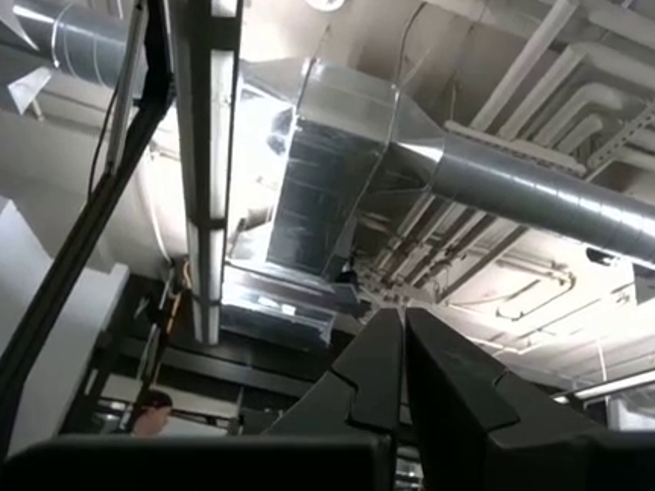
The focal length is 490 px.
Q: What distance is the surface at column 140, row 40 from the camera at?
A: Looks like 2.6 ft.
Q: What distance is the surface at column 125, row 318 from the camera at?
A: Looks like 13.5 ft.
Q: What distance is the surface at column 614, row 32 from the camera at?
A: Looks like 6.3 ft.
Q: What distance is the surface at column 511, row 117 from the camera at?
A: Looks like 7.7 ft.
